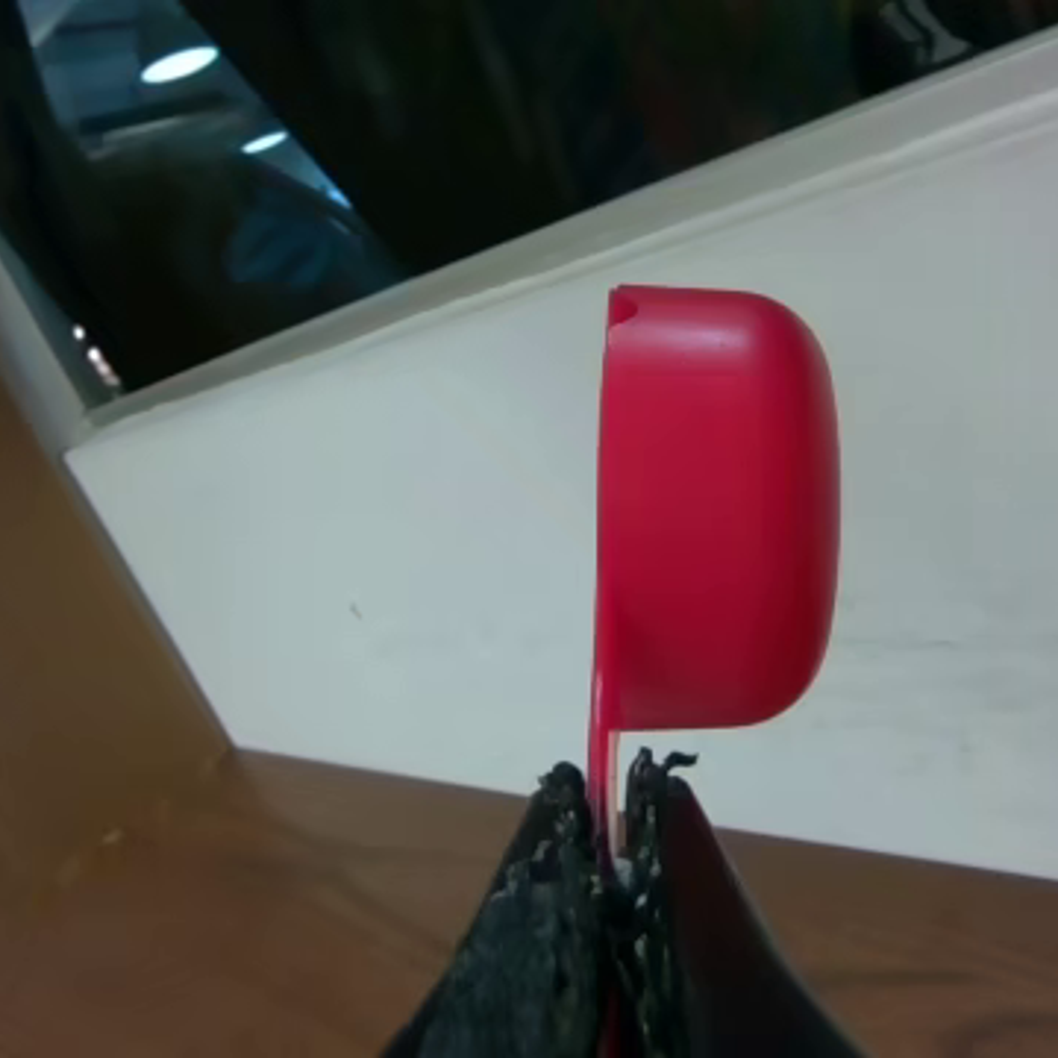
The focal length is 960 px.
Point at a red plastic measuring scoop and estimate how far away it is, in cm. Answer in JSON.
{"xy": [718, 445], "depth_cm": 9.5}
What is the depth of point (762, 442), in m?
0.094
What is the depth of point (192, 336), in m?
0.872
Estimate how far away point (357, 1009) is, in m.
0.588
